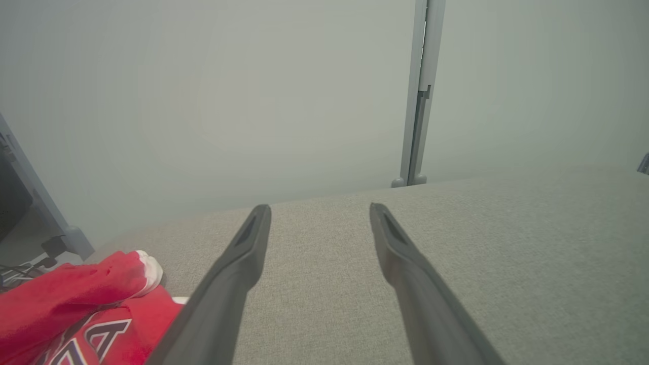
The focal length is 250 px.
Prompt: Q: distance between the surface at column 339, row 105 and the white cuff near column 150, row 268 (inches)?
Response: around 20.9 in

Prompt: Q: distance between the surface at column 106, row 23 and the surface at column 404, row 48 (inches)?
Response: around 25.4 in

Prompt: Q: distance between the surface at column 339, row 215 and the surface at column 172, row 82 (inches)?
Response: around 19.0 in

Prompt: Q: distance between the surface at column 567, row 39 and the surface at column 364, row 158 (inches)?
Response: around 24.9 in

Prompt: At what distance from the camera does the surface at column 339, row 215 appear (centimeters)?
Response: around 39.3 cm

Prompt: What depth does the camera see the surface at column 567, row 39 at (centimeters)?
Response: around 62.9 cm

